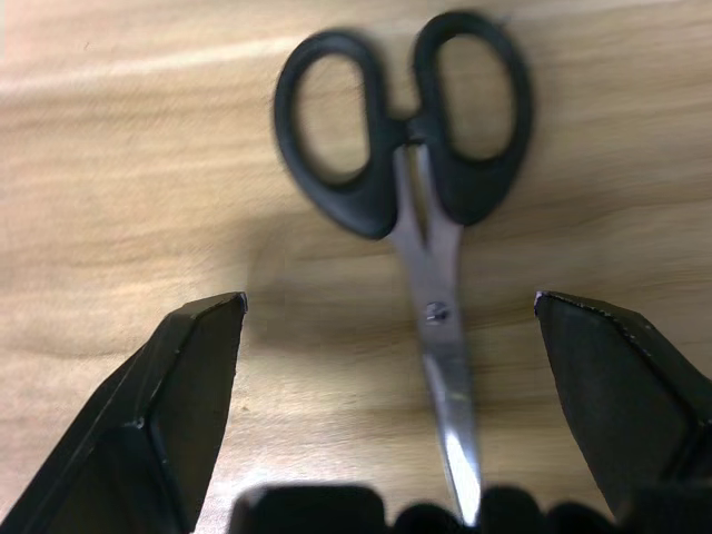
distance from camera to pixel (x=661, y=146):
111 mm
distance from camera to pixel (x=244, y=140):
117 mm
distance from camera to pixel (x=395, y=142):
110 mm
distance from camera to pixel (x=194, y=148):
118 mm
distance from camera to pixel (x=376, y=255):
113 mm
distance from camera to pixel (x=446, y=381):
108 mm
